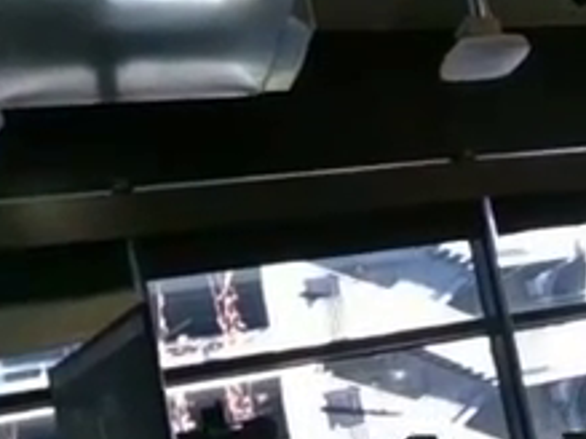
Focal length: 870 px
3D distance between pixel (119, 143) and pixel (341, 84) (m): 0.96
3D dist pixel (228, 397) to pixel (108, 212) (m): 0.88
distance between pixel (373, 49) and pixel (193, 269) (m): 1.24
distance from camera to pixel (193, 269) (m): 3.69
